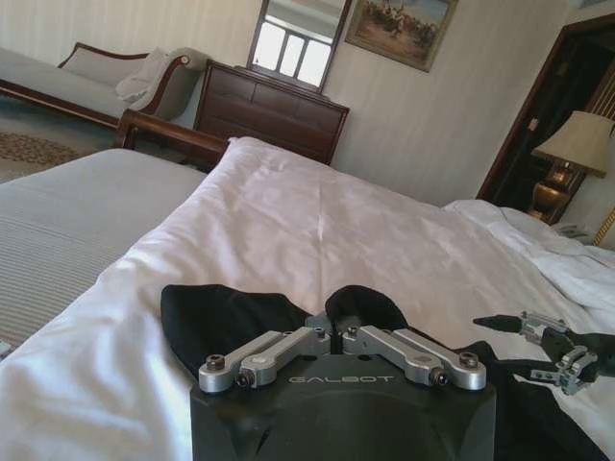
how far the surface at [456, 70] from the black shirt at pixel [222, 311]
A) 1.85 metres B) 3.58 metres
B
Who's farther from the camera here, the black shirt at pixel [222, 311] or the surface at [174, 422]?
A) the surface at [174, 422] B) the black shirt at pixel [222, 311]
B
distance from camera to the surface at [523, 186]?
A) 1.85 metres B) 3.47 metres C) 6.51 metres D) 12.22 metres
B
Please tell me the depth of the surface at [201, 317] as seen from the camera.
A) 0.42 metres B) 0.22 metres
A
is the surface at [110, 69] more distant from the lens than the surface at [467, 245]
A) No B) Yes
B
